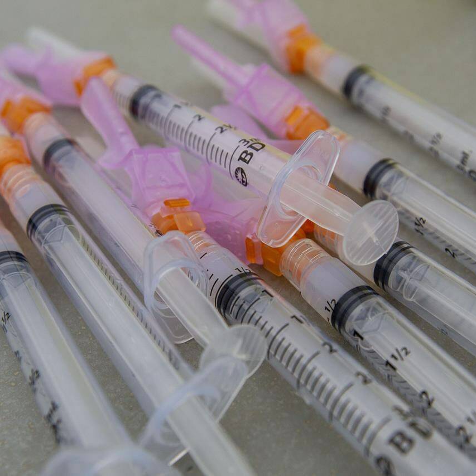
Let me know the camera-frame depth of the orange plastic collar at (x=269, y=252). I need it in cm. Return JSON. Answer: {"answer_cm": 17.7}
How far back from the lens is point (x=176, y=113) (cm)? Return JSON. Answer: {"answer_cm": 20.1}
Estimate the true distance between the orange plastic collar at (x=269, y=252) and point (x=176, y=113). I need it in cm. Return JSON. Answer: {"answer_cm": 4.3}
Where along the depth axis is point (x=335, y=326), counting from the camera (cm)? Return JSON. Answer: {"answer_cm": 16.9}
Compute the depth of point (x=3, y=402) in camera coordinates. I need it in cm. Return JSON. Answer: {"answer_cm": 16.9}
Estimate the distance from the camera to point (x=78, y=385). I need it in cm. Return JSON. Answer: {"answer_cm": 15.6}
